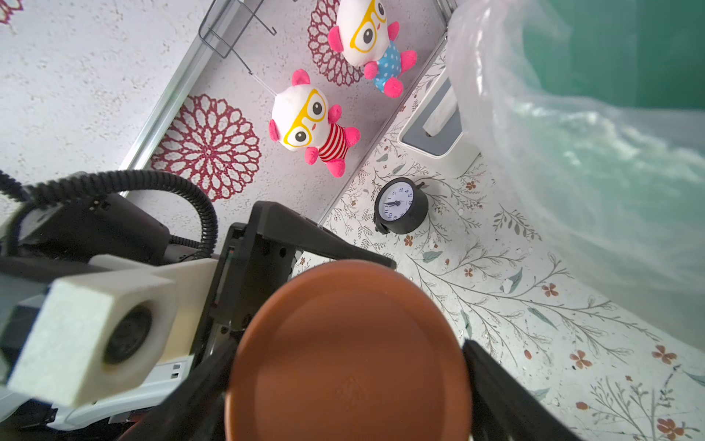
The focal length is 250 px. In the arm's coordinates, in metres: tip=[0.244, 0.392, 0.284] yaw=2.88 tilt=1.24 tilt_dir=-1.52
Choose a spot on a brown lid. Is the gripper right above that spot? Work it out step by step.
Brown lid: at (347, 355)
Where the gripper would land: (351, 356)
Offset right in the image ~ 0.015 m
Offset up in the image ~ -0.003 m
Image right, in the arm's axes = (cos(yaw), sin(yaw)) = (cos(2.88), sin(2.88)) = (-0.966, 0.259)
Image up, in the arm's axes = (-sin(yaw), cos(yaw)) = (-0.259, -0.966)
Move = offset right * image right + offset up * image up = 0.015 * (-0.966, 0.259) + (-0.003) * (-0.259, -0.966) = (-0.014, 0.007) m
Target = tip + move = (0.244, 0.392) + (-0.014, 0.007) = (0.230, 0.399) m
Length of the move = sqrt((-0.014)**2 + 0.007**2) = 0.016 m
Lined up (within 0.02 m)? 0.016 < 0.02, so yes
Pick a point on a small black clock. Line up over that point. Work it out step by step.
Small black clock: at (400, 206)
Where the gripper would land: (351, 356)
Offset right in the image ~ -0.083 m (measured in the arm's xy plane; from this camera angle, the point appears right of the landing spot)
Offset up in the image ~ 0.249 m
Image right, in the arm's axes = (cos(yaw), sin(yaw)) = (cos(2.88), sin(2.88)) = (-0.966, 0.259)
Image up, in the arm's axes = (-sin(yaw), cos(yaw)) = (-0.259, -0.966)
Move = offset right * image right + offset up * image up = -0.083 * (-0.966, 0.259) + 0.249 * (-0.259, -0.966) = (0.016, -0.262) m
Target = tip + move = (0.244, 0.392) + (0.016, -0.262) = (0.260, 0.130) m
Length of the move = sqrt(0.016**2 + (-0.262)**2) = 0.262 m
Lined up before the move (within 0.02 m)? 0.262 >= 0.02, so no
